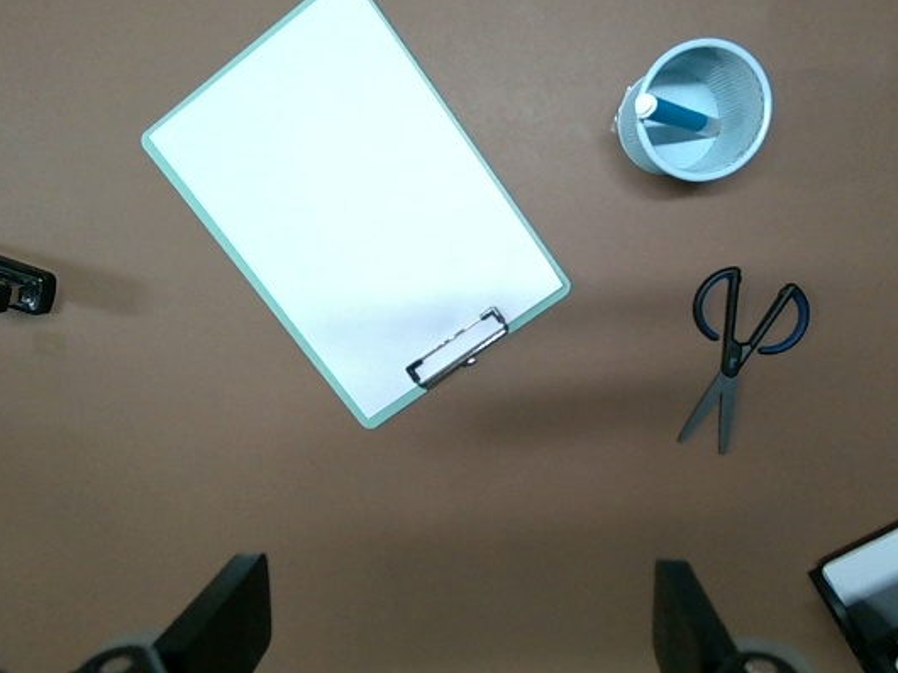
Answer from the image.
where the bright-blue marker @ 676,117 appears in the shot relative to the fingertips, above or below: Above.
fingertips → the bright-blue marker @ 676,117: 14.8 inches.
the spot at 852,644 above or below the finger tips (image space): Below.
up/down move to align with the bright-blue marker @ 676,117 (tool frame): 6.9 inches up.
